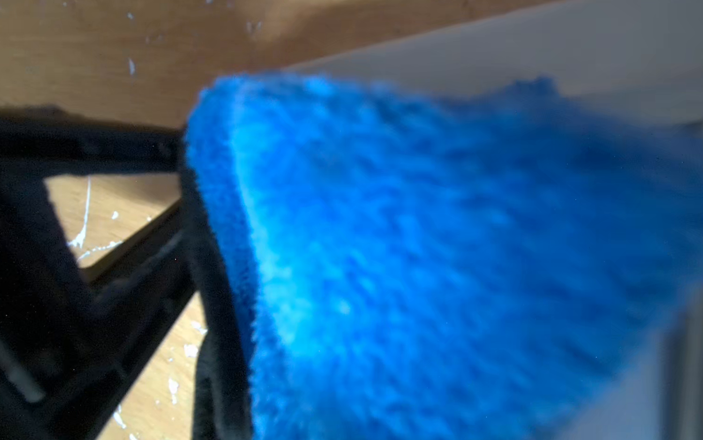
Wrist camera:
between the spot at <237, 50> and the spot at <53, 50> which is further from camera
Return JSON. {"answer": "spot at <53, 50>"}
How far is the spot at <237, 50> from the spot at <26, 65>, in inches? Return JSON. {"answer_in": 6.2}
What is the depth separation between the spot at <168, 315> and the spot at <26, 65>, the farther of the two, in inches? Return JSON. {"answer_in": 3.9}
How far does the camera sit from the spot at <113, 46>, in inches? Return JSON. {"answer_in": 5.8}
How far into the scene is the spot at <166, 5>, counting from the camera, in inches? Return JSON. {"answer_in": 5.3}
Let me know the depth of the spot at <251, 24>. (Unit: inches) Return JSON. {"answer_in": 4.7}
How far apart are the spot at <53, 50> and the spot at <251, 24> in real space, point to point, in inches? Return JSON. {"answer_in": 5.3}
